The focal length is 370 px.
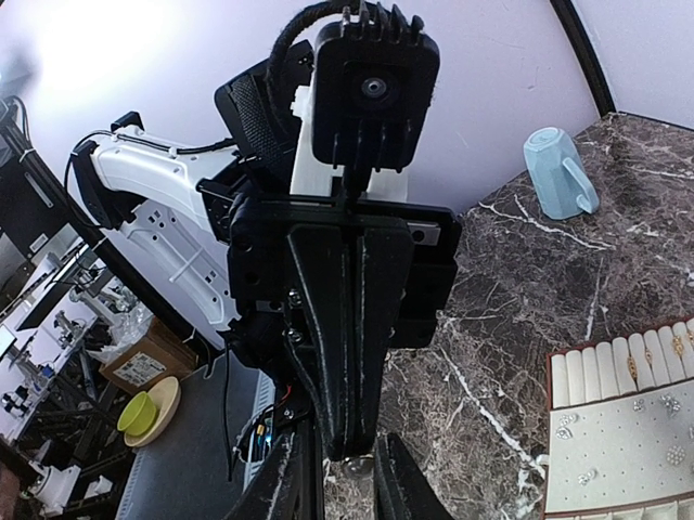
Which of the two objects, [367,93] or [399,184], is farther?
[399,184]

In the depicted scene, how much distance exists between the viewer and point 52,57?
48.1cm

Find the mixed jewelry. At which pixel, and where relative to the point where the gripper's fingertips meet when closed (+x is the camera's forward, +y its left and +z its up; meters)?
(565, 431), offset (0.139, -0.179, -0.082)

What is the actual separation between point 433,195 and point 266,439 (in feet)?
1.633

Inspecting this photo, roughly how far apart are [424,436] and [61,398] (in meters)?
3.545

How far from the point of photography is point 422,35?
0.088m

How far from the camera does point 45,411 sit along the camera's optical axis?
92.14 inches

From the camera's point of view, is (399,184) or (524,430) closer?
(399,184)

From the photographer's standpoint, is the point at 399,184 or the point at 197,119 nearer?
the point at 399,184

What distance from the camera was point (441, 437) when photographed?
1.093ft

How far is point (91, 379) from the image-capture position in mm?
2800

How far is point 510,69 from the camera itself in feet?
1.859

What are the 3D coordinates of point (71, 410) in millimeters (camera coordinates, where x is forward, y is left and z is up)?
(2561, 2385, -1337)

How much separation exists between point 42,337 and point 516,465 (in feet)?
13.352

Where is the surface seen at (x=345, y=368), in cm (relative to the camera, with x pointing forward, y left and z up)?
(10.7, -0.2, -3.2)

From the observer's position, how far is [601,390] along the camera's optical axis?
0.786 ft

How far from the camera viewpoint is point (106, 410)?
2661mm

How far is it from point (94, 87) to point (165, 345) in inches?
21.86
